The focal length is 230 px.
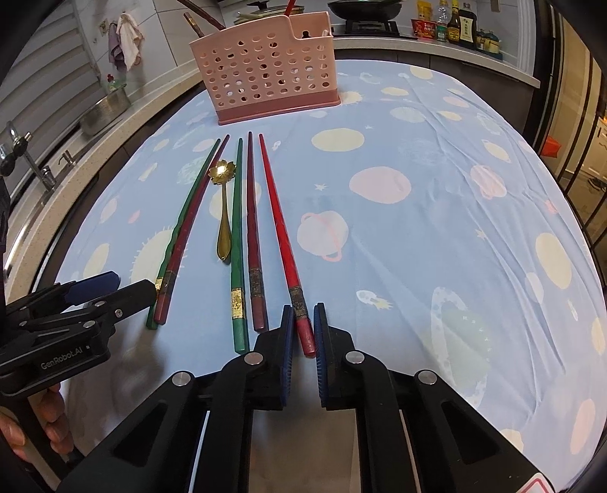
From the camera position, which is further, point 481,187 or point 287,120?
point 287,120

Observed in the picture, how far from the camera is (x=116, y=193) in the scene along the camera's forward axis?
0.259 m

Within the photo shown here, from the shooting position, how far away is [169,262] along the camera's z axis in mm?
161

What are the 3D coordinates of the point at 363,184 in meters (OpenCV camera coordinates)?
(0.046, -0.056, 0.175)

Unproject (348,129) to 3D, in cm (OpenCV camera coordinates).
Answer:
(4.8, -13.8, 22.8)

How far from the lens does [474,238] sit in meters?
0.133

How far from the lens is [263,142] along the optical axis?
0.775 feet

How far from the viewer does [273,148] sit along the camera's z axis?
0.227 meters

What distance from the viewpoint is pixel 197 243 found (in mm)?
170

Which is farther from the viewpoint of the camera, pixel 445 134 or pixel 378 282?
pixel 445 134

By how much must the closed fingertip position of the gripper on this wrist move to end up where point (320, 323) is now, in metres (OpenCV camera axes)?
(0.006, -0.006, -0.028)

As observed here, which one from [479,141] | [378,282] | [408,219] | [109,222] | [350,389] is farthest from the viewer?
[109,222]

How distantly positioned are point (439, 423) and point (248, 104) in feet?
1.193

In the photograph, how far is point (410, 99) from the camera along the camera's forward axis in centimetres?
26.8

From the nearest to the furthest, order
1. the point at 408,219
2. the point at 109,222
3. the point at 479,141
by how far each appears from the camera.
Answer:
the point at 408,219, the point at 479,141, the point at 109,222

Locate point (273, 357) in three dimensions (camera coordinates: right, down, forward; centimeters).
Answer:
(-1.1, 3.7, 7.9)

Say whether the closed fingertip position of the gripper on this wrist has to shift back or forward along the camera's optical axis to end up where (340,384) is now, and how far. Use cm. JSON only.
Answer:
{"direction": "back", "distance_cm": 6.2}

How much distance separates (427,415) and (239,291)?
0.389ft

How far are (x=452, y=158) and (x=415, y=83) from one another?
26.7 cm

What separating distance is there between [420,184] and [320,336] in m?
0.144

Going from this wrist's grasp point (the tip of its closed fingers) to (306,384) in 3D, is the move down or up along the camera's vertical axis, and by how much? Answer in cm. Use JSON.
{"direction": "down", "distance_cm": 2.9}

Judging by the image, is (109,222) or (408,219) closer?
(408,219)

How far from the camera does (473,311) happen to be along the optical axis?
10.8 cm

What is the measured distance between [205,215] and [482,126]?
0.361 meters

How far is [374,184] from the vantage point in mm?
174

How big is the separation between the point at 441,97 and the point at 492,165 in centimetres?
20.2

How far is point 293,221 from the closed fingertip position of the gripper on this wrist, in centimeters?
7.1
